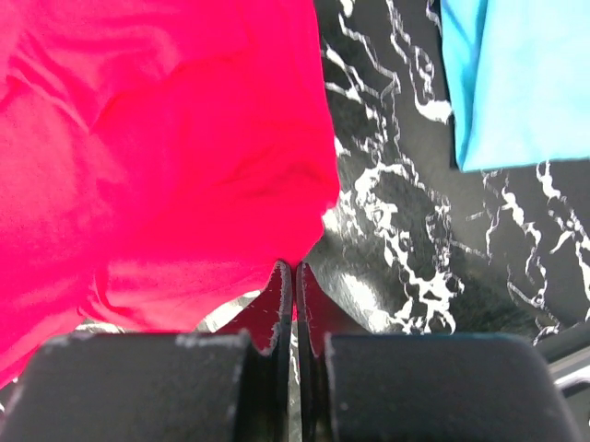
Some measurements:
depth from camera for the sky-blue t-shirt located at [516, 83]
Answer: 25.9 centimeters
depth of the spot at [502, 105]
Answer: 26.3 centimeters
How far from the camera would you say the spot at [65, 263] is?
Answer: 29.8 centimeters
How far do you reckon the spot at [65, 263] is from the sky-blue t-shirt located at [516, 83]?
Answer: 38.0 centimeters
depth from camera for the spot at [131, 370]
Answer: 3.2 centimeters
